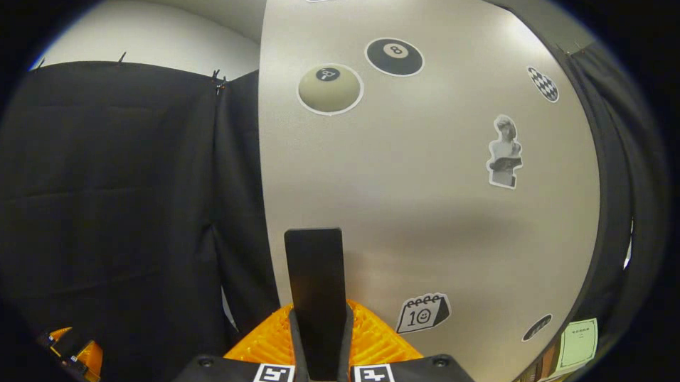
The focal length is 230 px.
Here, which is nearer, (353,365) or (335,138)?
(353,365)

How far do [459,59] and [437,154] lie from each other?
0.11 meters

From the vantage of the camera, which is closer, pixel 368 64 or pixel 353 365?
pixel 353 365

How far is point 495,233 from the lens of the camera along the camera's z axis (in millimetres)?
139

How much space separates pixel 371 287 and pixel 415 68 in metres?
0.20

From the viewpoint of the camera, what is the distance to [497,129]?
0.14 metres

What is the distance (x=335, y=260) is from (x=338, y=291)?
2.1cm

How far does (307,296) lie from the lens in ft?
0.38

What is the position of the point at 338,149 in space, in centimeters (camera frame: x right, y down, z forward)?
(-0.1, -3.3, 15.8)

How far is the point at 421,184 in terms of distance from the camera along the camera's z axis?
15.0 cm

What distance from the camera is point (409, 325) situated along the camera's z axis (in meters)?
0.14

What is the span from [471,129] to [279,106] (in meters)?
0.15

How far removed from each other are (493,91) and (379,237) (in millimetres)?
169

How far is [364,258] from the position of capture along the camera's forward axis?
0.15 meters

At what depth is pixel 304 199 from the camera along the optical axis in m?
0.16

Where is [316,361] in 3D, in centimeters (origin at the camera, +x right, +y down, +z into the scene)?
(-1.3, 12.3, 10.5)

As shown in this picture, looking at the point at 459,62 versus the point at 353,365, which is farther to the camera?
the point at 459,62

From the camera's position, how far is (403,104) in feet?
0.50

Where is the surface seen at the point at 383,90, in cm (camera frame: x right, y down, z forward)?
(3.4, -8.7, 15.5)

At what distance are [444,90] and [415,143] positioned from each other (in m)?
0.06

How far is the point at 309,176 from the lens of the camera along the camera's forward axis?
0.16 m
